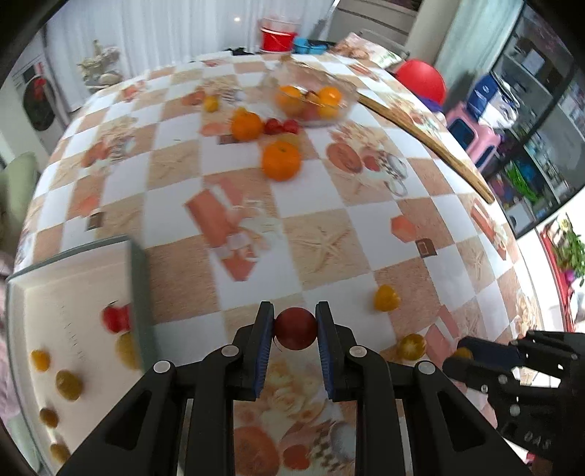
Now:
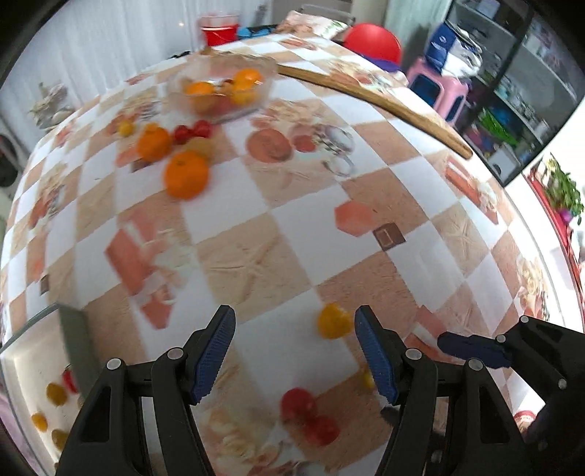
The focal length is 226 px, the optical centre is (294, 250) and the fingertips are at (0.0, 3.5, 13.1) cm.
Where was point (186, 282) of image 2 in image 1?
[271, 247]
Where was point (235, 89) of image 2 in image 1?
[322, 102]
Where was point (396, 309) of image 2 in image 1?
[425, 303]
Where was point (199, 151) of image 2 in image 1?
[293, 144]
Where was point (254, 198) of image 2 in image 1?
[332, 194]
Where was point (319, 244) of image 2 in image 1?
[378, 241]
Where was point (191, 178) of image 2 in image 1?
[288, 164]
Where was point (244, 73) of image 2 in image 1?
[329, 90]
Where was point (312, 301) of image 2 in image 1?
[370, 281]
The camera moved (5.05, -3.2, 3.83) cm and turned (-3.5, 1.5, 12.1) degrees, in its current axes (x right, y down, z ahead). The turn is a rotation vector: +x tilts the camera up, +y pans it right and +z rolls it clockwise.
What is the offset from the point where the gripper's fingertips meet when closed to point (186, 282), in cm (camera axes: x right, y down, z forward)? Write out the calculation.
In image 1: (271, 247)
Lens distortion: too large to triangulate
Depth ≈ 14.4 cm
Right of the camera ≈ -7.5 cm
Down from the camera ≈ 2.3 cm
Offset = (right, down, depth) − fingertips = (-7.5, 2.3, 14.4) − (0.0, 3.5, 13.1) = (-7.5, -1.2, 1.3) cm
Would the fingertips close on that exact spot? no
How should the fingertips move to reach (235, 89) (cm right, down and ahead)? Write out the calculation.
In image 1: (322, 102)
Lens distortion: too large to triangulate
Depth ≈ 18.9 cm
Right of the camera ≈ -6.2 cm
Down from the camera ≈ -16.9 cm
Offset = (right, down, depth) − fingertips = (-6.2, -16.9, 18.9) − (0.0, 3.5, 13.1) = (-6.2, -20.4, 5.8) cm
Would the fingertips close on that exact spot? no
